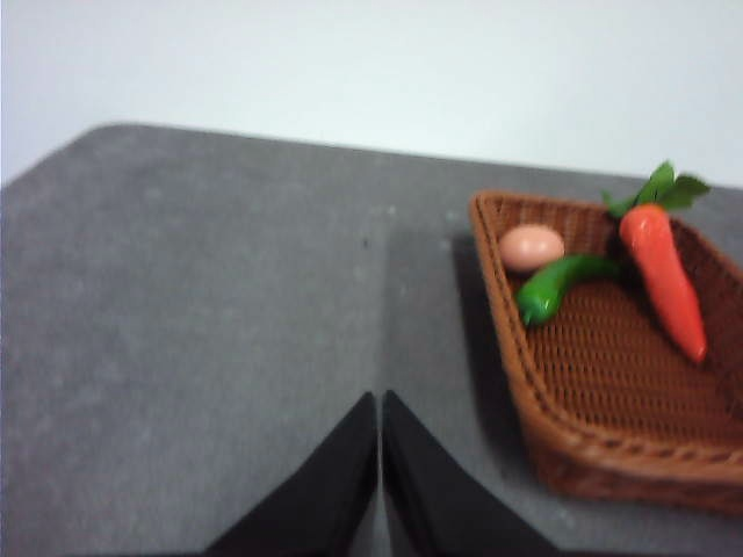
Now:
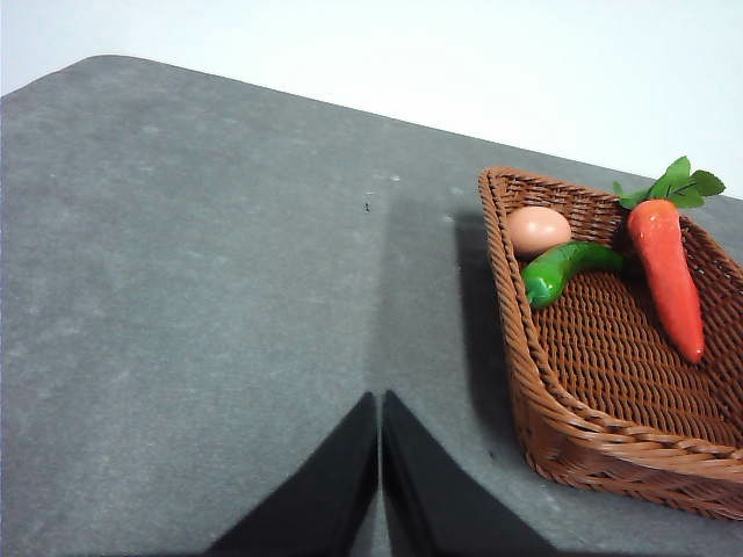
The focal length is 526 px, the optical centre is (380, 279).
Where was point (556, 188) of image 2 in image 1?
[545, 206]
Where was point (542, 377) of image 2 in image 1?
[538, 401]
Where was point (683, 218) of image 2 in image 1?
[673, 221]
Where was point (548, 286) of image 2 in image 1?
[544, 303]
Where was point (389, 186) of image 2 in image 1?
[386, 219]
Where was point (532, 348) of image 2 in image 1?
[527, 373]
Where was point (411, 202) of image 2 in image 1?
[408, 233]
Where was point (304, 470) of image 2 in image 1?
on the gripper
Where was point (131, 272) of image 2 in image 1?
[146, 334]
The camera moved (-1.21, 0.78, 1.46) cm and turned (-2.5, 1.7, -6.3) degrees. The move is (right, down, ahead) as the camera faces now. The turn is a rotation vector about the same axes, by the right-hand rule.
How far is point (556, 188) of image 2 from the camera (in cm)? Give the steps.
Same point in image 1: (545, 206)
Lens distortion: small
Corrected for the turn = (545, 206) rotated by (2.5, -1.7, 6.3) degrees = (537, 201)
Parallax in x = 537 - 556 = -19 px
Pixels from centre = 537 - 380 = 157 px
Depth = (focal length * move right - pixels from centre * move ahead) / parallax = (526 * (-1.21) - 157 * 1.46) / (-19) = (-636.46 - 229.22) / (-19) = -865.68 / (-19) = 45.6 cm
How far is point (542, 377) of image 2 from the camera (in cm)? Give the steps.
Same point in image 1: (538, 401)
Lens distortion: small
Corrected for the turn = (538, 401) rotated by (2.5, -1.7, 6.3) degrees = (507, 392)
Parallax in x = 507 - 542 = -35 px
Pixels from centre = 507 - 380 = 127 px
Depth = (focal length * move right - pixels from centre * move ahead) / parallax = (526 * (-1.21) - 127 * 1.46) / (-35) = (-636.46 - 185.42) / (-35) = -821.88 / (-35) = 23.5 cm
